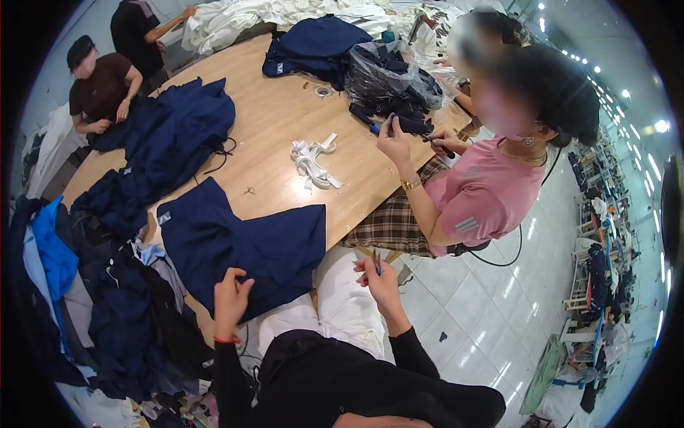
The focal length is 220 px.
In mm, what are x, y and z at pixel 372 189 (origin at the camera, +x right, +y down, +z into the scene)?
(88, -74, 705)

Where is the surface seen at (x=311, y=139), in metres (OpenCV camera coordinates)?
(-0.115, -0.252, 0.720)

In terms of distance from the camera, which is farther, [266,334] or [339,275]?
[339,275]

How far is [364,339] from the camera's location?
20.68 inches

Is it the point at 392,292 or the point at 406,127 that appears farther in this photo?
the point at 406,127

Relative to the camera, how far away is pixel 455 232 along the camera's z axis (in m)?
0.446

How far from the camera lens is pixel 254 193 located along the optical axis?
2.072 feet

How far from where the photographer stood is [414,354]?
16.05 inches

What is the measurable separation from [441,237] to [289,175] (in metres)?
0.481

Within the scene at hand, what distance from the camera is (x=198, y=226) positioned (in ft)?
1.814

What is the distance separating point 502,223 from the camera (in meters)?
0.355

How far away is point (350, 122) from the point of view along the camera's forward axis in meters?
0.781

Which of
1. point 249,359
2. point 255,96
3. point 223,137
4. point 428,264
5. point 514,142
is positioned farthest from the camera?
point 428,264

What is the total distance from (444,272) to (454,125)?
110.6cm

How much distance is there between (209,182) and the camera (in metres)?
0.610

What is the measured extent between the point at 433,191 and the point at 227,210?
2.086 ft

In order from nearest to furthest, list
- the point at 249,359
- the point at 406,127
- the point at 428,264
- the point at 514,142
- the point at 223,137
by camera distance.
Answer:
the point at 514,142 < the point at 406,127 < the point at 223,137 < the point at 249,359 < the point at 428,264

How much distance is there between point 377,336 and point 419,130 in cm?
61.3

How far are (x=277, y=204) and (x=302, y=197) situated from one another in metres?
0.080

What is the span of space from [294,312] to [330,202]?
350 mm

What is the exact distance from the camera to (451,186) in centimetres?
50.3

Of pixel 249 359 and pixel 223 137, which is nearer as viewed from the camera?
pixel 223 137

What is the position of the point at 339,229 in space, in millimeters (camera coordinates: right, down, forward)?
(-16, 49, 647)
